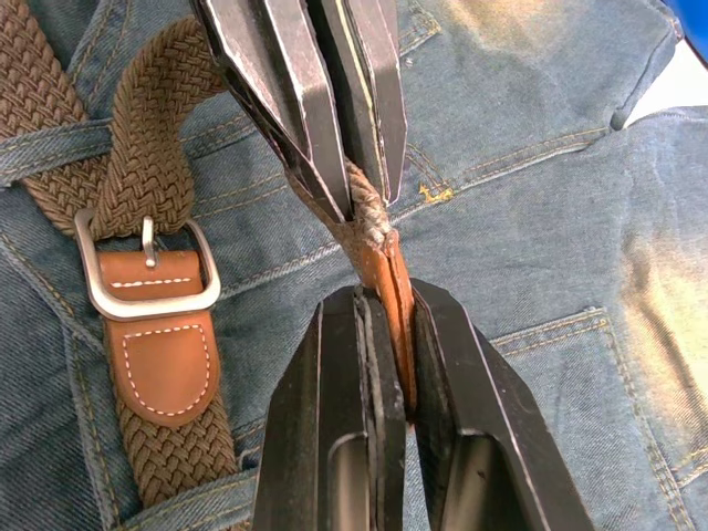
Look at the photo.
> The braided belt at pixel (143, 143) vs the spot at pixel (415, 167): is the first one nearer the camera?
Yep
> Okay, how far behind the spot at pixel (218, 195) does the spot at pixel (614, 164) sit, in m?
0.108m
> Determine the distance from the braided belt at pixel (143, 143) to the spot at pixel (689, 304). Give it in m.
0.303m
> Checking: how far is the spot at pixel (663, 42) from my camera right now, in m?
0.338m
> If I'm looking through this camera, how far away is the spot at pixel (689, 304), in m?
0.260m
